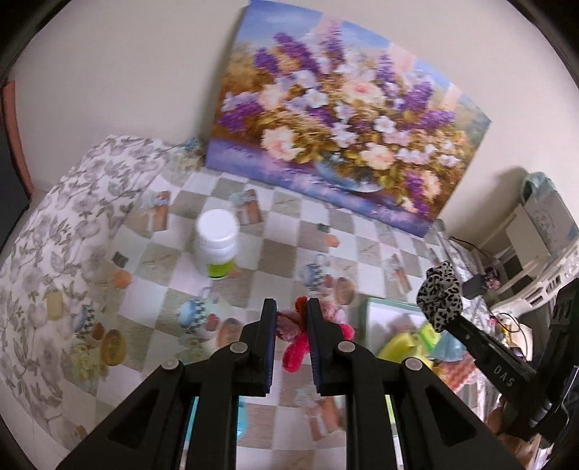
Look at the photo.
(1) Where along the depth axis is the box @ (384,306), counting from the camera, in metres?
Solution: The box @ (384,306) sits about 0.365 metres away.
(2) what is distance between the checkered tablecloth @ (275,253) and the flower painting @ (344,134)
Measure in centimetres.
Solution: Approximately 27.6 centimetres.
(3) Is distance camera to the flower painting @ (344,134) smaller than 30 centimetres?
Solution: no
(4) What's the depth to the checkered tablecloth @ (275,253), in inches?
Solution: Its depth is about 15.1 inches.
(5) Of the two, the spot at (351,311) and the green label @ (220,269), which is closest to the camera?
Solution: The green label @ (220,269), I think.
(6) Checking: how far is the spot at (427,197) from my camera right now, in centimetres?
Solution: I'd say 46.9 centimetres.
